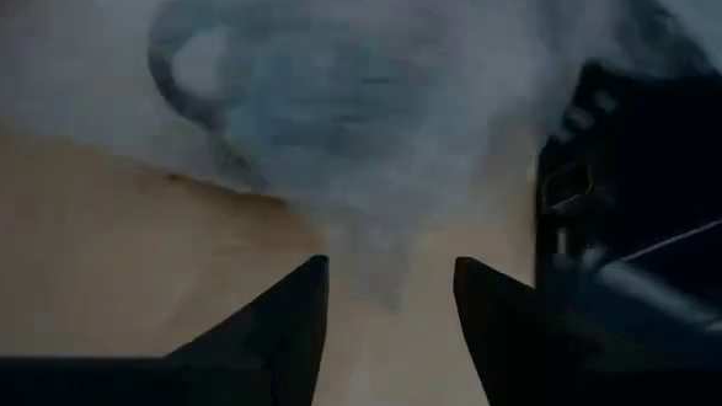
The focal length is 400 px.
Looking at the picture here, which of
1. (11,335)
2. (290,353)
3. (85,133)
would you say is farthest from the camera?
(85,133)

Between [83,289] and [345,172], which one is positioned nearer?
[83,289]

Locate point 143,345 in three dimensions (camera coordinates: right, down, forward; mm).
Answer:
(-79, 51, 141)

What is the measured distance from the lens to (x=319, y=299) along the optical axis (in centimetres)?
8.8

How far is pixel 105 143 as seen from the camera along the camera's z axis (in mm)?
176

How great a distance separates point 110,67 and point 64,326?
5.19 inches

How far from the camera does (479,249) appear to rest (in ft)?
0.912

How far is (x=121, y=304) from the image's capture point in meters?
0.147

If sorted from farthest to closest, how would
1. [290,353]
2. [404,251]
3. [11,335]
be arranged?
[404,251], [11,335], [290,353]

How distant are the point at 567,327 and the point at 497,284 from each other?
20mm

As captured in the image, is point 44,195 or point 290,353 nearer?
point 290,353

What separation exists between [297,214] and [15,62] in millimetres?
146

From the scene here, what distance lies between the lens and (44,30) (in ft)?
0.624

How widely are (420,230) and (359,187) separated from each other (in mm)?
48

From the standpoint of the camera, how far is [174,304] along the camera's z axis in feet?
0.513

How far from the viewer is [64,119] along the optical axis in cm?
17.2

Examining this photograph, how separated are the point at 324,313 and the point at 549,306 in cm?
5.0

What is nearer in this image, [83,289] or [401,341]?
[83,289]

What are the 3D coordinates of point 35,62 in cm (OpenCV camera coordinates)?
(-15.1, -6.5, 17.9)

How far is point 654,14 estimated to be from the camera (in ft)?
0.770

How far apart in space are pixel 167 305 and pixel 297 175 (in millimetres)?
99

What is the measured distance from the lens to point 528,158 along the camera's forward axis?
14.69 inches

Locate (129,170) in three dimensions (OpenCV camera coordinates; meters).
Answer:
(-0.104, -0.015, 0.175)
